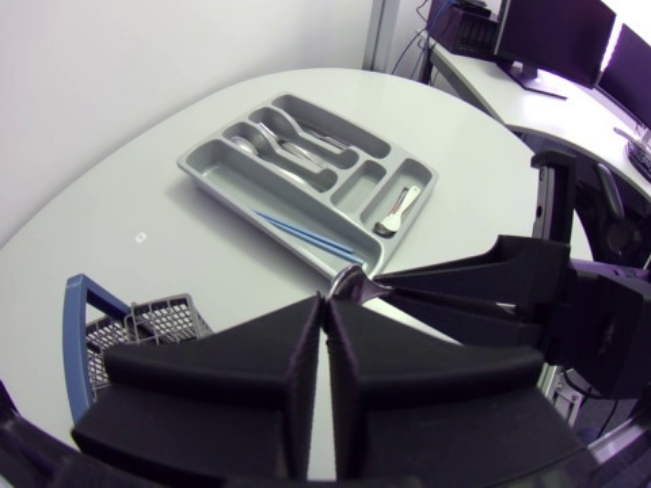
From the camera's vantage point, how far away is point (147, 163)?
515mm

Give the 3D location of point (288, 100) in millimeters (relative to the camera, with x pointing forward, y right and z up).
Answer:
(578, -77, 292)

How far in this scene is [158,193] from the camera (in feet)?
1.564

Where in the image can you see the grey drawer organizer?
(217,174)

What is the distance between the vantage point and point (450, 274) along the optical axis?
132 mm

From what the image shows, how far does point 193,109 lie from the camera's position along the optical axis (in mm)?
623

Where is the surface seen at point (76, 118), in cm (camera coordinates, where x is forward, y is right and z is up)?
(41.9, -49.1, 23.5)

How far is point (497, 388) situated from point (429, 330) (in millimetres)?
366

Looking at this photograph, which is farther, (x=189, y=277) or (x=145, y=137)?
(x=145, y=137)

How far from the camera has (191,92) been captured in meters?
0.630

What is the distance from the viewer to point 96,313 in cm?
34.8

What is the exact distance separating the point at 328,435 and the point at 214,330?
0.625ft

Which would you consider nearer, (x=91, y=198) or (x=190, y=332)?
(x=190, y=332)

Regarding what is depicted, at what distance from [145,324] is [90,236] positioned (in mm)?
307

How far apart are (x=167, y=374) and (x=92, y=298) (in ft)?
0.717

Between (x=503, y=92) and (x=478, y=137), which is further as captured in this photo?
(x=503, y=92)

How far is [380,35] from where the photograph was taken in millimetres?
712

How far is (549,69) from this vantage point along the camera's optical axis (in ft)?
2.731

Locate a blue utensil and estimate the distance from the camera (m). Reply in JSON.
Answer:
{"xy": [311, 235], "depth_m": 0.448}
